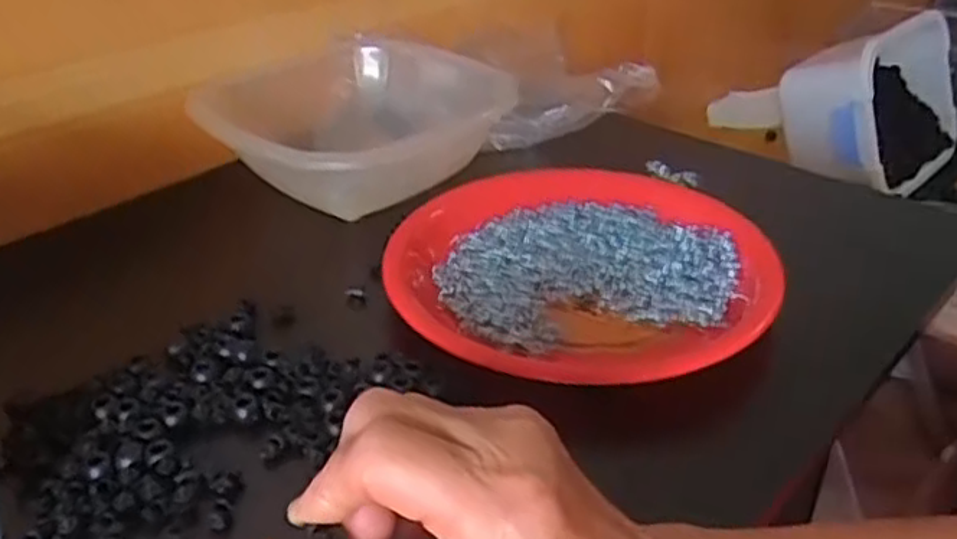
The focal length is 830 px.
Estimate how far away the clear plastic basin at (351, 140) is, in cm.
61.2
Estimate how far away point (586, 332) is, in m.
0.482
